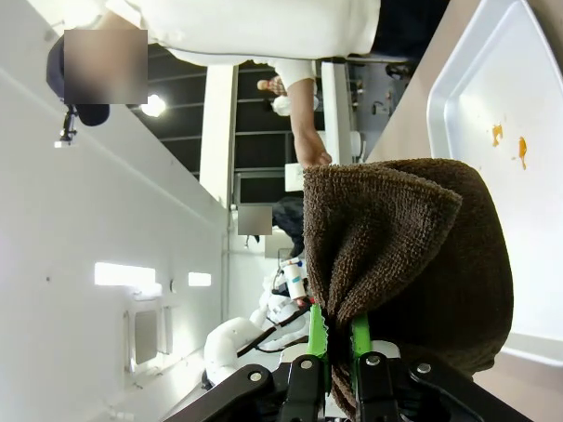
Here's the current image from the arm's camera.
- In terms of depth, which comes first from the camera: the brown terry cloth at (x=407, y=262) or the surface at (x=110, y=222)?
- the brown terry cloth at (x=407, y=262)
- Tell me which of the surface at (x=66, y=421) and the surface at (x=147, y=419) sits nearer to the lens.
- the surface at (x=66, y=421)
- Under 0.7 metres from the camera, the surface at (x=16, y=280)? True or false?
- false
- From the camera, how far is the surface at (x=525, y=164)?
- 0.28 metres
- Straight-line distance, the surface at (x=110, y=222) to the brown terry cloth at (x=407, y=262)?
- 2.84 metres
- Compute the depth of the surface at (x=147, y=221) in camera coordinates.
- 3.24 metres
